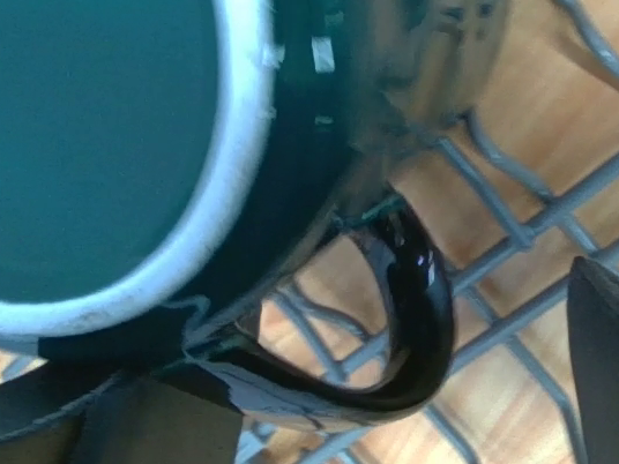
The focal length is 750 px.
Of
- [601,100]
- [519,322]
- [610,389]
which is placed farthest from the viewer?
[519,322]

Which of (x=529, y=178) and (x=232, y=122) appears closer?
(x=232, y=122)

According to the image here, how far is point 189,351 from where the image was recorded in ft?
0.321

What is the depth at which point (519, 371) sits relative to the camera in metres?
0.174

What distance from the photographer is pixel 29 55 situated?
0.085m

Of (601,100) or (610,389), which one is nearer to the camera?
(610,389)

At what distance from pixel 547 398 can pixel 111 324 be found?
116 millimetres

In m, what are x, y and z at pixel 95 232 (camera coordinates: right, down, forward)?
(-0.024, 0.000, 0.089)

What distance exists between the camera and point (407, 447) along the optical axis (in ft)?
0.645

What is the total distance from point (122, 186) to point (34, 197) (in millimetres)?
12

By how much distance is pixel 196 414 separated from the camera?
111 mm

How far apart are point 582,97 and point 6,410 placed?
4.56 inches

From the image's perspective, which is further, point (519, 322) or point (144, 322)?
point (519, 322)

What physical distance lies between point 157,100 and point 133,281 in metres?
0.022

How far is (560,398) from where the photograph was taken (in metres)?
0.173

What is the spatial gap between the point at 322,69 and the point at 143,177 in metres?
0.023

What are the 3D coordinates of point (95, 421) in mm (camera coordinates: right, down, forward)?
(-21, 19, 81)

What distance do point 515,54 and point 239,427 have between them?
0.089 m

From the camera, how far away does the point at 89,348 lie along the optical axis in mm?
98

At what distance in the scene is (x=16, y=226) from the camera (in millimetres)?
93

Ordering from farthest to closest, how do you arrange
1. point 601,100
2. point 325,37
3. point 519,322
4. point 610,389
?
point 519,322 > point 601,100 > point 610,389 > point 325,37

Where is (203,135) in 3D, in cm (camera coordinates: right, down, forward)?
(-1.1, -1.0, 8.1)

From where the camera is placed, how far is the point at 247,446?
0.213 m
